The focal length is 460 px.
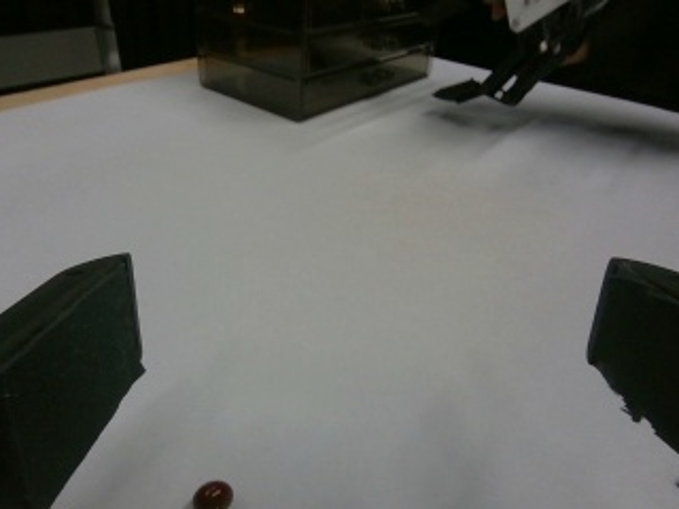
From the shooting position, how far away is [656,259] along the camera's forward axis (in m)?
0.27

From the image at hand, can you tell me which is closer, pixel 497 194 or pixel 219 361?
pixel 219 361

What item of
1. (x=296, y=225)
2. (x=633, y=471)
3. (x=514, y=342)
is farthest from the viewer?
(x=296, y=225)

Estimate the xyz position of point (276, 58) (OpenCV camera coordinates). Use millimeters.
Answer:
(-52, -162, 378)

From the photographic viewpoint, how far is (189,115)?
38.5cm

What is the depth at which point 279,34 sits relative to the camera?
36.6 centimetres

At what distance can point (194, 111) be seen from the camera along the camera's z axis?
1.296 ft

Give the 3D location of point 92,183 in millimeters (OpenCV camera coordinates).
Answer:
(-155, -45, 281)

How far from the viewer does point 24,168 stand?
0.946 ft

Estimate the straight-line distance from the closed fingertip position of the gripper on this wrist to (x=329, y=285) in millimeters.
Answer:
112

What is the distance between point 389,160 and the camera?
1.140 feet

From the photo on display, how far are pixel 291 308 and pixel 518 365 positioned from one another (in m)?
0.10

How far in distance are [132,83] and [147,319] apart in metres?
0.33

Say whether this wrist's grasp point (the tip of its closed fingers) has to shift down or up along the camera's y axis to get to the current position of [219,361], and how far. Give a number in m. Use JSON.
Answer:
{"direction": "down", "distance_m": 0.035}

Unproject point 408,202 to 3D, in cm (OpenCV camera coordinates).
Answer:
(4.4, -3.3, 29.8)

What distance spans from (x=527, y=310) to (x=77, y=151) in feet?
1.00

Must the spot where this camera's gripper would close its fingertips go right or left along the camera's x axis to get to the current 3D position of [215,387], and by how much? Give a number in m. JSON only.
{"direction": "left", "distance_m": 0.052}

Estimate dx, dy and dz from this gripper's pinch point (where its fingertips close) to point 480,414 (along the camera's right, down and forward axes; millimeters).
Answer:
(48, 52, 60)

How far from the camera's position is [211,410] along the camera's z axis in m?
0.16

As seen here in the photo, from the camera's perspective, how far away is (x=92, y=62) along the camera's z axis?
1443 mm

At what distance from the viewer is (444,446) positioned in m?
0.16

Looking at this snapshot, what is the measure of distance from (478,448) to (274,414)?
0.07 m

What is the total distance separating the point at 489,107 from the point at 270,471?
0.43m

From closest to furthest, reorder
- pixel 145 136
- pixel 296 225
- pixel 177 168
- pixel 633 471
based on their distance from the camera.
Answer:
1. pixel 633 471
2. pixel 296 225
3. pixel 177 168
4. pixel 145 136

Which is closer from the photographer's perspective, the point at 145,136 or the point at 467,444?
the point at 467,444

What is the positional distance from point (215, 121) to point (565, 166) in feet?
0.93

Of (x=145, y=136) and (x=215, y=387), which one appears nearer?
(x=215, y=387)
